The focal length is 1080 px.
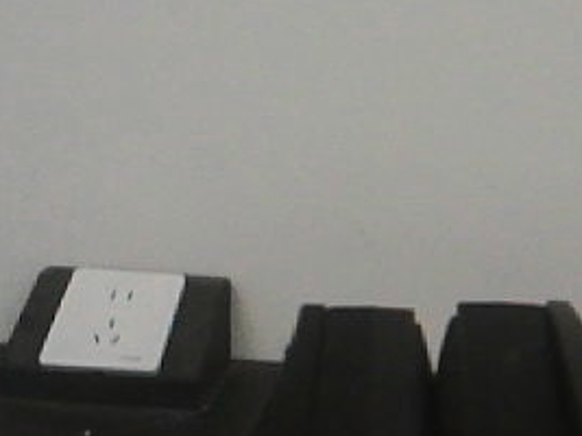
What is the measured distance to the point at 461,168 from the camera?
0.82 meters

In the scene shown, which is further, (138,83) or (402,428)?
(138,83)

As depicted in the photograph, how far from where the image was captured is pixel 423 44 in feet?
2.61

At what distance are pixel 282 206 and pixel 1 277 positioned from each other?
9.32 inches

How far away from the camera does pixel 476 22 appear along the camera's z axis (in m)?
0.78

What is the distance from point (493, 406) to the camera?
101 millimetres

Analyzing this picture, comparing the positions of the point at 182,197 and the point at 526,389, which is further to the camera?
the point at 182,197

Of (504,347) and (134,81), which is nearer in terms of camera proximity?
(504,347)

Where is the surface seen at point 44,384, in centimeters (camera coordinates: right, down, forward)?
(-17.4, 11.7, 82.6)

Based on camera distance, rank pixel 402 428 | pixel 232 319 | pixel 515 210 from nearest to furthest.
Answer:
pixel 402 428, pixel 515 210, pixel 232 319

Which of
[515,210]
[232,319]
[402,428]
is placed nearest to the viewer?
[402,428]

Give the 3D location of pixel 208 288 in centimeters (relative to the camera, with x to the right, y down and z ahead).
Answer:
(-6.4, 5.4, 86.9)

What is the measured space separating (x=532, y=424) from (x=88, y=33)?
78.2 cm

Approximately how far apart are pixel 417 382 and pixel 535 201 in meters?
0.73

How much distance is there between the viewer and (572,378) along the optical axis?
100mm

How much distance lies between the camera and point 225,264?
87.8 centimetres

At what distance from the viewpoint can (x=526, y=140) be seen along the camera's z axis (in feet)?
2.63

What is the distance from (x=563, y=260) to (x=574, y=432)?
2.470ft

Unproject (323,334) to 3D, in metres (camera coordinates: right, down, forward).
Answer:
(0.003, 0.012, 0.113)

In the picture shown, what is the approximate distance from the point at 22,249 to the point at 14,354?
10.1 cm

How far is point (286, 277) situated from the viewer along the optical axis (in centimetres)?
87.2

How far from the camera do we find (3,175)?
890mm

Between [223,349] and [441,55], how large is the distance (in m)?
0.28
